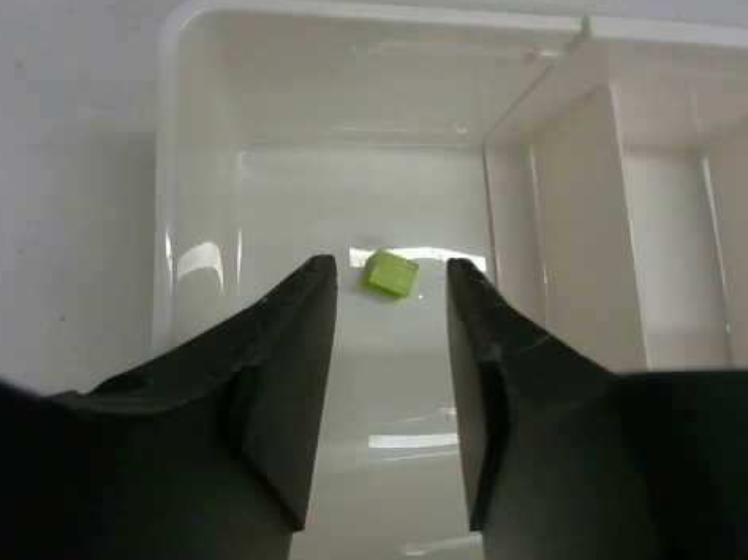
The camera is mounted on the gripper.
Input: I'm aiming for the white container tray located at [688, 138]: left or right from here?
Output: right
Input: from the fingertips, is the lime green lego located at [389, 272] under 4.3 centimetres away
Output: no
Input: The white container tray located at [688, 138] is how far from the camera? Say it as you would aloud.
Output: twenty-seven centimetres
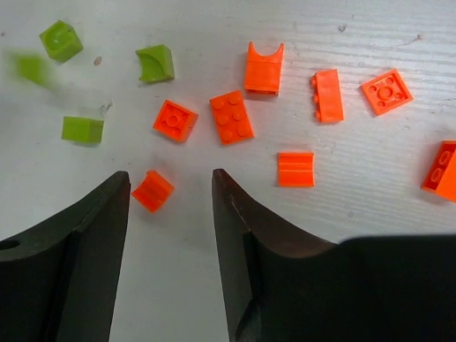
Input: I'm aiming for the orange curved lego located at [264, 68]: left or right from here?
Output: right
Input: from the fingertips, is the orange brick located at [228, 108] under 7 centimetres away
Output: yes
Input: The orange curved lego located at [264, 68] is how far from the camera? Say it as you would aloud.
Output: sixteen centimetres
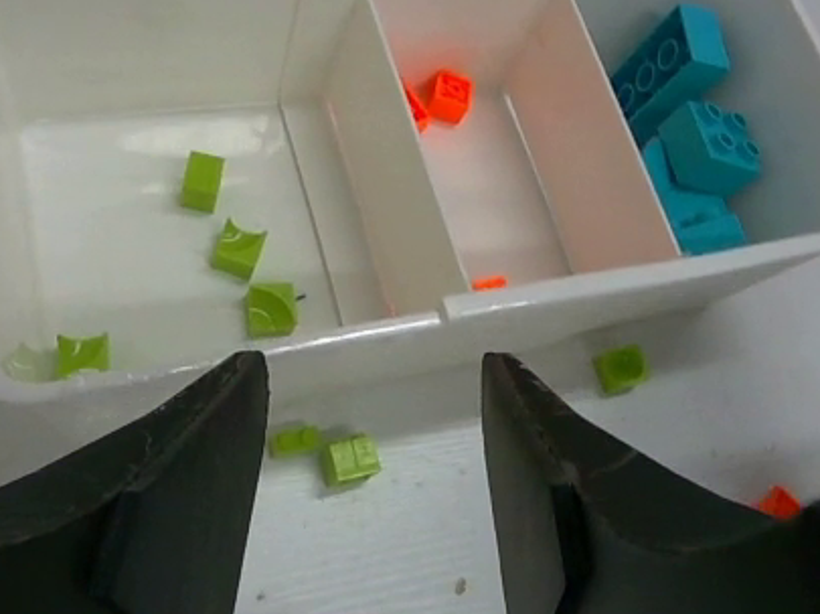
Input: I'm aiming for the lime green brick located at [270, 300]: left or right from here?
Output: left
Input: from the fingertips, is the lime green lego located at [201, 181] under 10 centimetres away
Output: no
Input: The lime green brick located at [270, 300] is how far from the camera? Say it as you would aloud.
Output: twenty-nine centimetres
